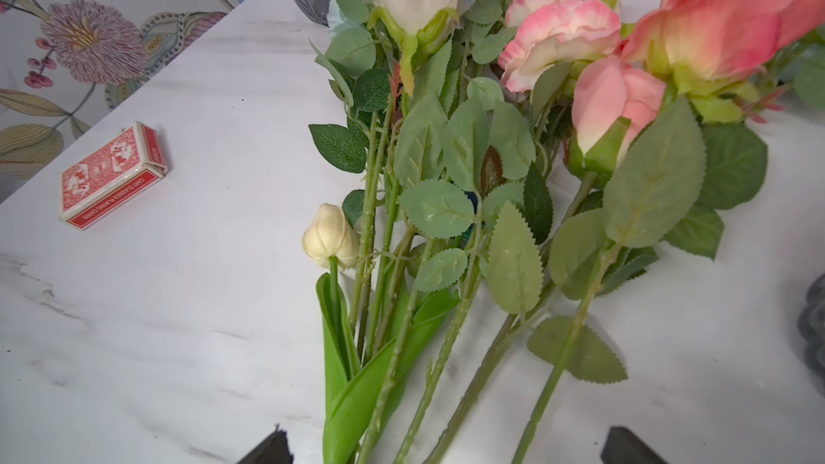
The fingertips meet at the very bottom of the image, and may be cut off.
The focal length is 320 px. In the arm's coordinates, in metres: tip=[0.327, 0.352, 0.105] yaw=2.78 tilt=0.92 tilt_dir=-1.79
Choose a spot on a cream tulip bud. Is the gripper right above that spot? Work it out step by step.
Cream tulip bud: at (329, 236)
Going straight down, the gripper lands at: (476, 447)
Error right in the image: about -0.088 m
Error up in the image: about 0.113 m
Image right, in the arm's axes = (cos(yaw), sin(yaw)) = (cos(2.78), sin(2.78)) = (-0.935, 0.354)
Image up, in the arm's axes = (-sin(yaw), cos(yaw)) = (-0.354, -0.935)
Move = error right * image right + error up * image up = -0.088 * (-0.935, 0.354) + 0.113 * (-0.354, -0.935) = (0.042, -0.137) m
Goal = tip + move = (0.327, 0.352) + (0.042, -0.137) = (0.369, 0.215) m
Distance to move = sqrt(0.042^2 + (-0.137)^2) = 0.143 m
Lined up (within 0.02 m)? 0.143 >= 0.02, so no
